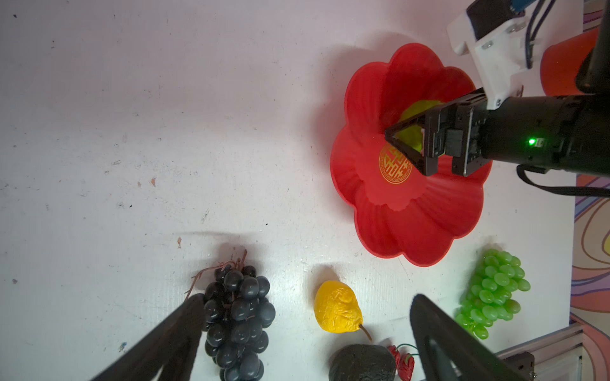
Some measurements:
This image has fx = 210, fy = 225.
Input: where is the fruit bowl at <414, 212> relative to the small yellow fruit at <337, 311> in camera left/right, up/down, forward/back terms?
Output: right 0.125 m / up 0.096 m / forward 0.078 m
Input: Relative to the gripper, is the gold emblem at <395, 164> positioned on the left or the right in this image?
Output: right
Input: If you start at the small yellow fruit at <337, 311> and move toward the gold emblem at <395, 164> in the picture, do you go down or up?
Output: up
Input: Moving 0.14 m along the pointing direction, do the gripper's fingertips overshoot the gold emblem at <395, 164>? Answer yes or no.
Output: no
